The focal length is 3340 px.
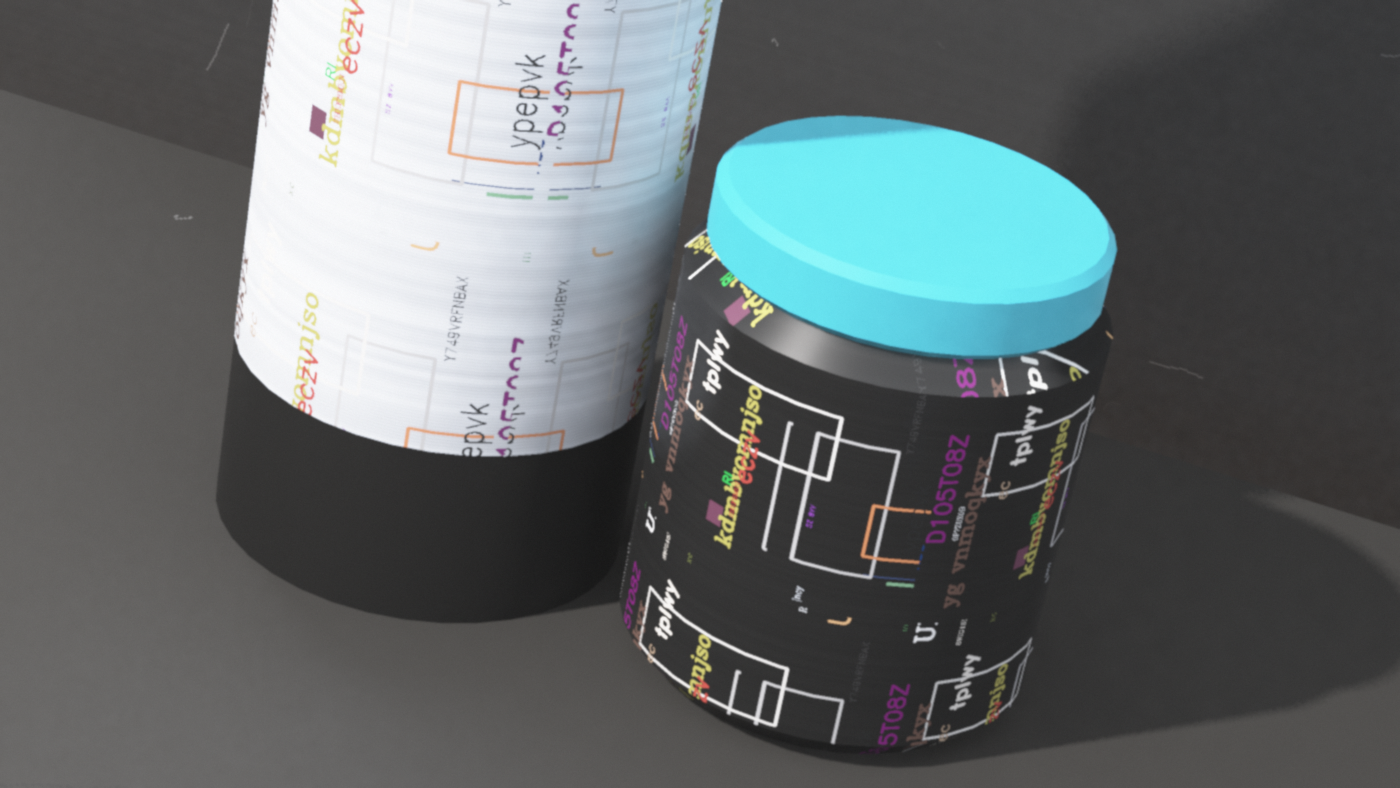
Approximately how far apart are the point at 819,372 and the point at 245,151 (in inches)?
13.58

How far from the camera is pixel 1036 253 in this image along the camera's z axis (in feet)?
2.093

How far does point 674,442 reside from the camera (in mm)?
657

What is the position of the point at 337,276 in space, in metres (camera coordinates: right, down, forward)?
(-0.071, -0.023, 0.654)

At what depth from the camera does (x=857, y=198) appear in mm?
646

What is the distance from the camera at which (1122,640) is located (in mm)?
725

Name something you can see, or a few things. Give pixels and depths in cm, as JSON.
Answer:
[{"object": "jar", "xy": [867, 432], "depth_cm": 62.7}]

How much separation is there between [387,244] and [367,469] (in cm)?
5.0

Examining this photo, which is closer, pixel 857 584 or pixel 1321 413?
pixel 857 584

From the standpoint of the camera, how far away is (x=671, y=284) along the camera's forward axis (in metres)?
0.901

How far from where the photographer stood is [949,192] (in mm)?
656

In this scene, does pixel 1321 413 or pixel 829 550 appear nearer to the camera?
pixel 829 550

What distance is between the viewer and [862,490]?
0.633m

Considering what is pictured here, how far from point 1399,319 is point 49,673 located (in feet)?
1.193

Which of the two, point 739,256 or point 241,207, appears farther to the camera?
point 241,207

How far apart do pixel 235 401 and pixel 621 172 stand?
10.3 centimetres

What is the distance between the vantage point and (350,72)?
0.636m

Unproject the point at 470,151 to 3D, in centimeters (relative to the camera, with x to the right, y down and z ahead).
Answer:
(-4.4, -4.6, 63.4)
